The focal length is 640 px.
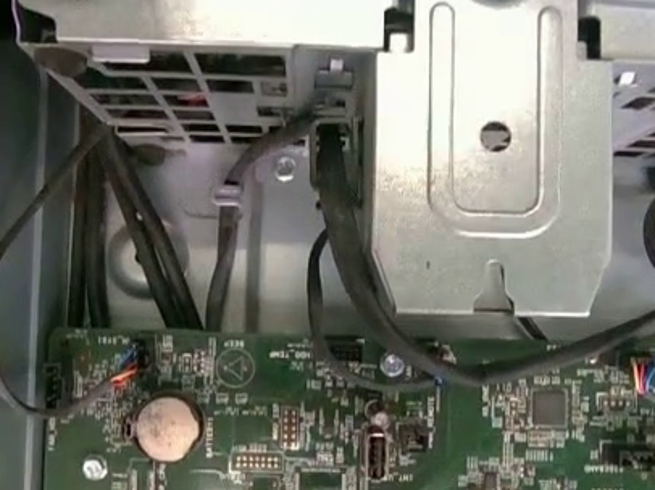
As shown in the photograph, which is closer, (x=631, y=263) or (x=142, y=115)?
(x=142, y=115)

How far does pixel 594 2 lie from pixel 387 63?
0.045 metres

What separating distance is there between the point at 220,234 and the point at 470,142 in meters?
0.114

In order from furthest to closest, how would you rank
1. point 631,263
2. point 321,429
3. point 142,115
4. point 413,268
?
point 631,263
point 321,429
point 142,115
point 413,268

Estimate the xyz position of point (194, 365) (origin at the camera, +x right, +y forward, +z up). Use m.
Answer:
(-0.043, 0.203, -0.039)

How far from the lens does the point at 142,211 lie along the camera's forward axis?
0.212 m

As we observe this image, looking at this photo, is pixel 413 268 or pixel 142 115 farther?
pixel 142 115

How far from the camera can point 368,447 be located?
19.2cm

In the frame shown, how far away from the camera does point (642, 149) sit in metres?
0.208

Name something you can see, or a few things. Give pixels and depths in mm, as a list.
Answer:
- coin-cell battery [166, 431]: 194 mm
- green motherboard [578, 445]: 206 mm
- metal drive cage [489, 123]: 130 mm

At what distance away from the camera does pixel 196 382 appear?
202 mm

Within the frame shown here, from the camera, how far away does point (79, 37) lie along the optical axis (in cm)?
13.0

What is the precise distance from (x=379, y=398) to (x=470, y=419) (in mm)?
30

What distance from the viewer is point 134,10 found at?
13.0 cm

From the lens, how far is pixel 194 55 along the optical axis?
5.42 inches

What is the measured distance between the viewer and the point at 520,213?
5.03 inches

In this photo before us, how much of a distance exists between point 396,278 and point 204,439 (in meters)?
0.107

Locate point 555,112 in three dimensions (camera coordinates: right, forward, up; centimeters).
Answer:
(4.6, 13.0, 2.7)
